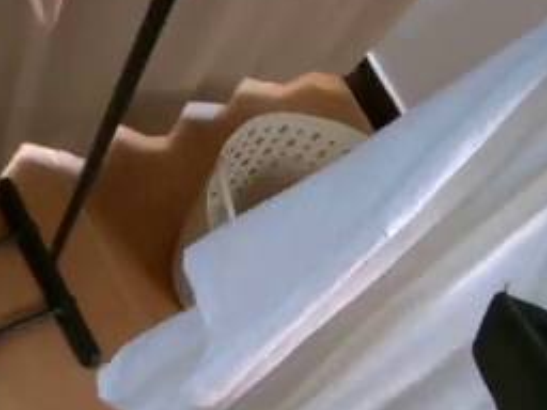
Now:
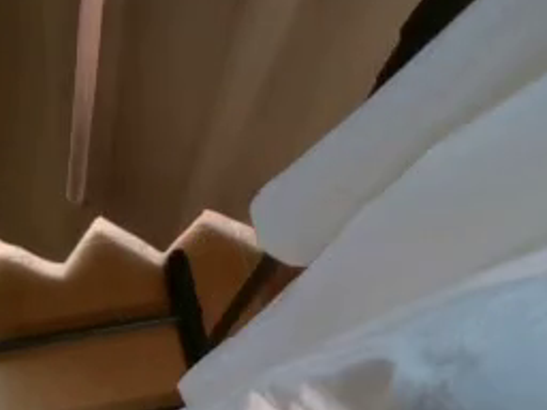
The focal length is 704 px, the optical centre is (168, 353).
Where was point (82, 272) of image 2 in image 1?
out of view
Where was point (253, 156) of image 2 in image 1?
[58, 77]
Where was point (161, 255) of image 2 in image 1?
out of view
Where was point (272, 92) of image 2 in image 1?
[67, 14]
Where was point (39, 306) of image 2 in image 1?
out of view
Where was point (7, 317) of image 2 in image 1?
out of view
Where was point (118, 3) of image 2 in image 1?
out of view
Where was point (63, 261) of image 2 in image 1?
out of view
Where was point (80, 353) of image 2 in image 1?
out of view
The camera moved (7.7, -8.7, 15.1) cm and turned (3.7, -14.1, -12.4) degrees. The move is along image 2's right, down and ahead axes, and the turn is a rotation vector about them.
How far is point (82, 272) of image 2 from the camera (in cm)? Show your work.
Same point in image 1: out of view, so can't triangulate
Depth ≈ 126.8 cm
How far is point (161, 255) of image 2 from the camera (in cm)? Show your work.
Same point in image 1: out of view, so can't triangulate
Depth ≈ 129.3 cm
